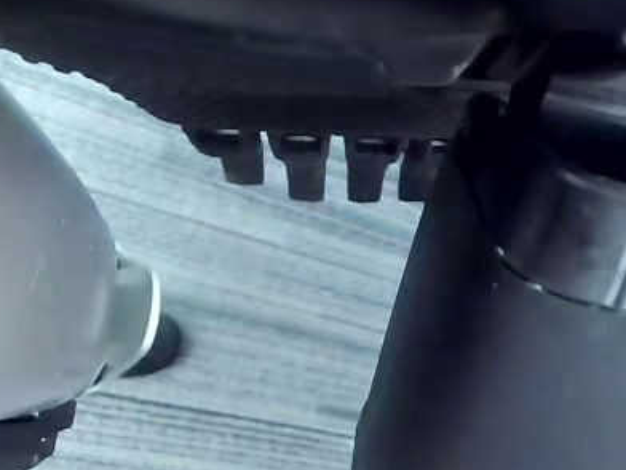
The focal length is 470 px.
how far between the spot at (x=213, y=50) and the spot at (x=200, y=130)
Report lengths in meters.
About 0.051 m apart.

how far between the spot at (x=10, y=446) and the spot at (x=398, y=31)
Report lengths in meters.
About 0.179 m apart.

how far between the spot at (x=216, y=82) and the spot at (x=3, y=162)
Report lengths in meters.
About 0.075 m apart.

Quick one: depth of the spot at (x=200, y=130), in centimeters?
10.3 cm or so.

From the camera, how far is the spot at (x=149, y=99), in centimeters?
Its depth is about 7.6 cm.

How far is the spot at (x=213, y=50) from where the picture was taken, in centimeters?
I'd say 5.3 cm.

